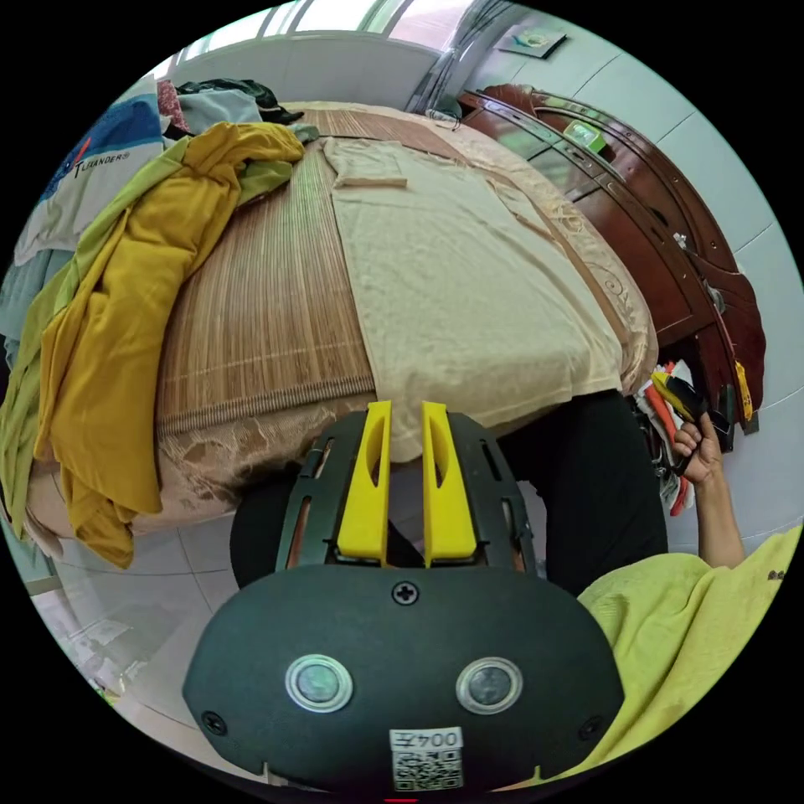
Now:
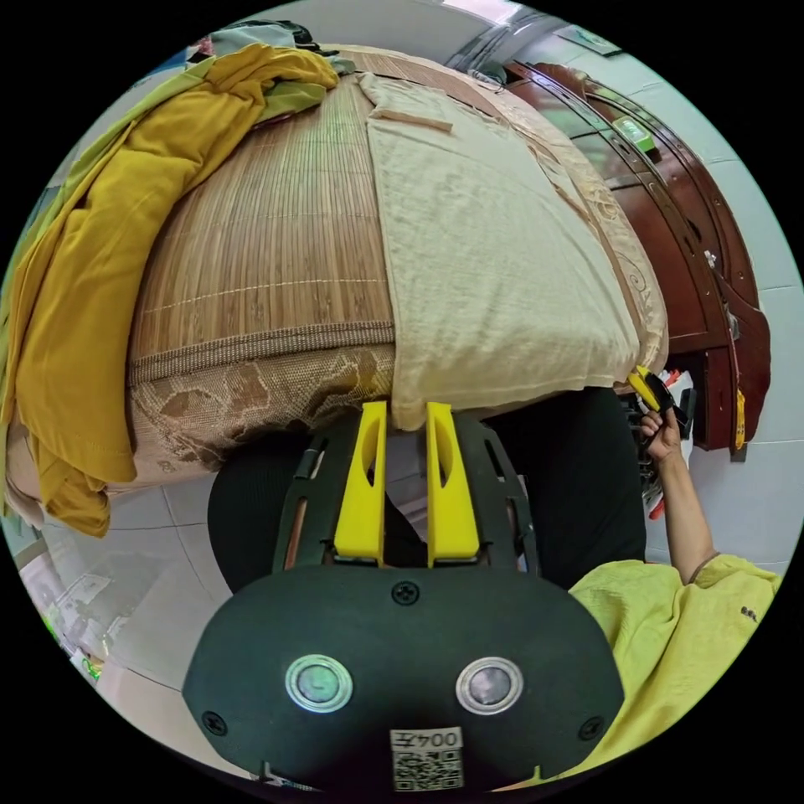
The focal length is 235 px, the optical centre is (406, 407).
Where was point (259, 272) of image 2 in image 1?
[252, 347]
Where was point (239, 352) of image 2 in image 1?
[242, 410]
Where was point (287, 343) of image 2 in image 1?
[278, 402]
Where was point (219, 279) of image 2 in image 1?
[222, 354]
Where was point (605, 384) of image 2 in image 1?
[593, 389]
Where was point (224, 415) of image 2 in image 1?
[234, 460]
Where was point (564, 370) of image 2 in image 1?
[544, 385]
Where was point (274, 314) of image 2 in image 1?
[266, 380]
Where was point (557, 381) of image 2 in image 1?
[539, 397]
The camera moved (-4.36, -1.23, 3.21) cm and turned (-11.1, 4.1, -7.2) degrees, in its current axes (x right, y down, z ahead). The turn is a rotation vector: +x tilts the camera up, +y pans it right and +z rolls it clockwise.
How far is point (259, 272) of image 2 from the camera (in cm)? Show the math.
Match in image 1: (252, 347)
Lens distortion: too large to triangulate
Depth ≈ 15.1 cm
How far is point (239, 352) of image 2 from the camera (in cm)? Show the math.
Match in image 1: (242, 410)
Lens distortion: too large to triangulate
Depth ≈ 14.2 cm
